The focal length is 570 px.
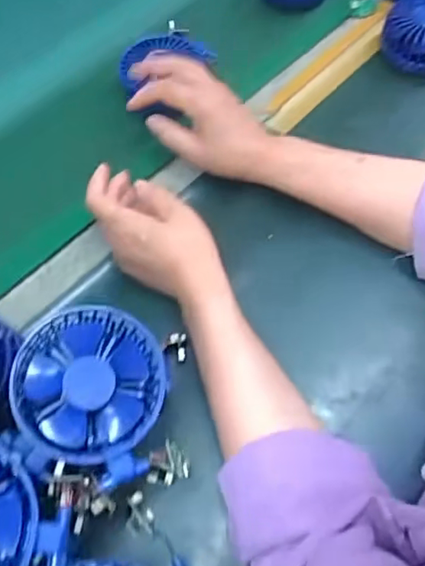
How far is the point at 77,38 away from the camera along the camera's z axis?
0.66 meters

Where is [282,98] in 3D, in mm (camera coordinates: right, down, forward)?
(73, -193, 580)

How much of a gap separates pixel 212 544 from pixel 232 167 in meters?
0.30

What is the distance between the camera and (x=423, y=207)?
46.2 cm

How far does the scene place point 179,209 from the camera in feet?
1.54

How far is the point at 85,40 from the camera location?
0.66m

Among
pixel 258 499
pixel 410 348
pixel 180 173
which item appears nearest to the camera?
pixel 258 499

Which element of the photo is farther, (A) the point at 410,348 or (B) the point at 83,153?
(B) the point at 83,153

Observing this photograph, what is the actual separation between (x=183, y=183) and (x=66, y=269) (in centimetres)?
13.6

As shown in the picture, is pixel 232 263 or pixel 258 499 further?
pixel 232 263

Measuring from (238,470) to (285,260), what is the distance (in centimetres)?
19.9

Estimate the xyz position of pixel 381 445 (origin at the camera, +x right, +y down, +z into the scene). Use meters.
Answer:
(0.128, 0.121, 0.437)

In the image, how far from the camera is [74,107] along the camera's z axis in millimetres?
613

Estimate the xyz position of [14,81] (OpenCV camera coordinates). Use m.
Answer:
(-0.218, -0.225, 0.619)

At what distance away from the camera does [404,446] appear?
434 millimetres

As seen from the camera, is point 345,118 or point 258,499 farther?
point 345,118

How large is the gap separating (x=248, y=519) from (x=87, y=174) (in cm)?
37.3

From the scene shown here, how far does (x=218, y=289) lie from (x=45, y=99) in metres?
0.32

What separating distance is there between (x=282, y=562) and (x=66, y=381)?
16.2 cm

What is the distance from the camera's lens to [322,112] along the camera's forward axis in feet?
1.90

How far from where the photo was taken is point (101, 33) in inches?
26.01

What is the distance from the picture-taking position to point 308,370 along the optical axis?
0.47 metres

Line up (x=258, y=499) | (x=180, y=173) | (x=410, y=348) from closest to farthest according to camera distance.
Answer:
(x=258, y=499) < (x=410, y=348) < (x=180, y=173)
